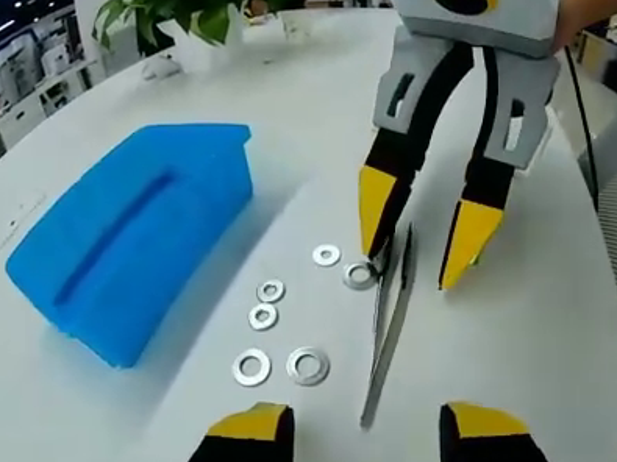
- When you look at this photo, can you tell me which of the two, the spot at pixel (355,292) or the spot at pixel (277,359), is positioned farther away from the camera that took it?
- The spot at pixel (355,292).
- the depth at the spot at pixel (385,344)? No need to be exact.
- 145 mm.
- Out of the spot at pixel (608,131) and the spot at pixel (125,292), which is closer in?
- The spot at pixel (125,292).
- i need the depth for the spot at pixel (481,303)
No need to be exact.
- 152 mm.
- Find the real distance, not the image one, between the spot at pixel (385,344) and the spot at pixel (608,131). No need to be exact.
- 308 mm.
- If you measured straight from the spot at pixel (355,292) to the spot at pixel (388,361) with a ruler, what would you get? No need to be exact.
- 43 mm.
- The spot at pixel (388,361) is how far from the camera? No need to be exact.
- 138 mm.
